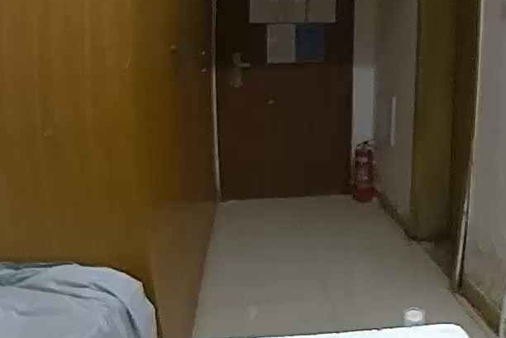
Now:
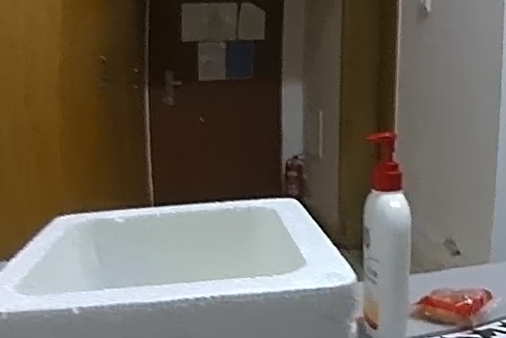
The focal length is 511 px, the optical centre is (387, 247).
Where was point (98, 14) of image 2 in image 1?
[168, 3]
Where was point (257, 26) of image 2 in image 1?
[328, 8]
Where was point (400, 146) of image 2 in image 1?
[480, 143]
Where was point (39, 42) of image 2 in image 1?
[107, 40]
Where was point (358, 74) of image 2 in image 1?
[434, 64]
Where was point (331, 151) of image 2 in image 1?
[404, 140]
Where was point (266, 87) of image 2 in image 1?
[337, 71]
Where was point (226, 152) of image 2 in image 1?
[294, 136]
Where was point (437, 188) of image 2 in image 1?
out of view
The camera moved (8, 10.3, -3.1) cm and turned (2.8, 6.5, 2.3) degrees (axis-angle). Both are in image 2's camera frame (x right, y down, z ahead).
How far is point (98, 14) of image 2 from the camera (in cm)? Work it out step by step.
Match in image 1: (168, 3)
Lens distortion: too large to triangulate
Depth by eye: about 153.9 cm
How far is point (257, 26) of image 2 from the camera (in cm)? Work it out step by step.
Match in image 1: (328, 8)
Lens distortion: too large to triangulate
Depth by eye: about 354.8 cm
